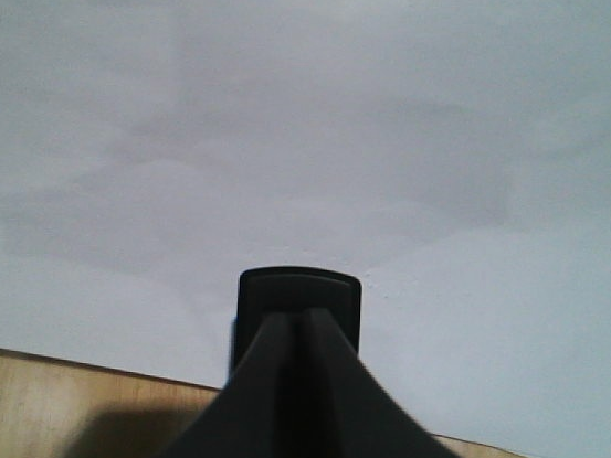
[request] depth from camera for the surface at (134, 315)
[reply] 22.2 cm
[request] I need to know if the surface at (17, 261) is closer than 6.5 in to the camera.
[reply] No
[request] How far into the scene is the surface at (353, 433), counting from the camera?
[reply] 7.4 cm
